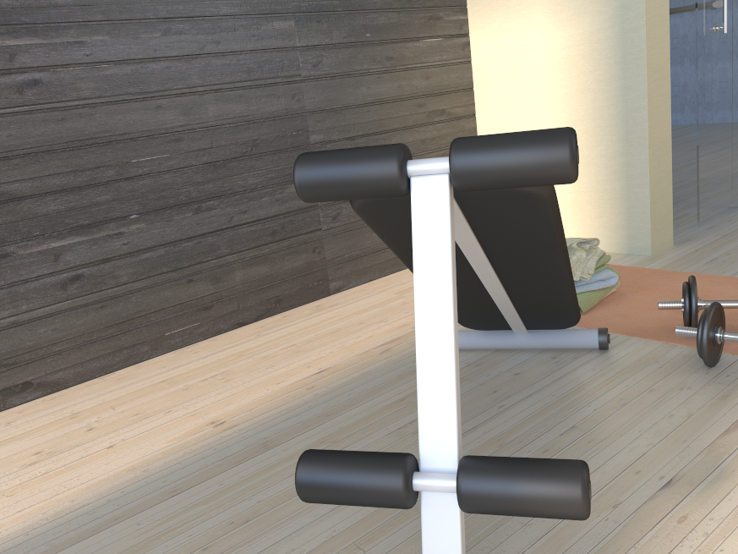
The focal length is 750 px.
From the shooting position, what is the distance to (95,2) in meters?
2.37

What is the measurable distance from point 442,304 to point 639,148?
89.5 inches

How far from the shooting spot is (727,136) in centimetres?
363

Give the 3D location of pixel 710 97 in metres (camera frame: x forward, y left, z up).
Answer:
(3.46, -1.56, 0.82)

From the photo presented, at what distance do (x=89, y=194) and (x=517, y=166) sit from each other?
1752mm

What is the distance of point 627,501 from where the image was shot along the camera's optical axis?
1469 millimetres

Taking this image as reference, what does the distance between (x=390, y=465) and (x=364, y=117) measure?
89.9 inches

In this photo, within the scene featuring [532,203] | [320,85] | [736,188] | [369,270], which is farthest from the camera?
[736,188]

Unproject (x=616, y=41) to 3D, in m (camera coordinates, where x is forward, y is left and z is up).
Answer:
(3.06, -1.00, 0.96)

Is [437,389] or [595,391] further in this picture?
[595,391]

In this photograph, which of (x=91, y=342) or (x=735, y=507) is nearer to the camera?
(x=735, y=507)

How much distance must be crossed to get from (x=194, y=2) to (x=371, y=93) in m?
0.88

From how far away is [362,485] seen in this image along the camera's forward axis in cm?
112

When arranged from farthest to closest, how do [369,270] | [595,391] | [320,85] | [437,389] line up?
1. [369,270]
2. [320,85]
3. [595,391]
4. [437,389]

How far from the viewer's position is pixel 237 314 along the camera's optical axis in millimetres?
2861

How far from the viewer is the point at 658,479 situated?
60.3 inches

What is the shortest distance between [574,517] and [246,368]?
5.10ft

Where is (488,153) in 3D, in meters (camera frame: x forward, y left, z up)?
(1.09, -0.17, 0.18)

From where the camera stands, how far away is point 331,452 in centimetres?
117

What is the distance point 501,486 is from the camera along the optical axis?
1055 millimetres

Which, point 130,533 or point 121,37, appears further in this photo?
point 121,37

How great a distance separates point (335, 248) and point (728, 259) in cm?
158

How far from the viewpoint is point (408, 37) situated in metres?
3.31
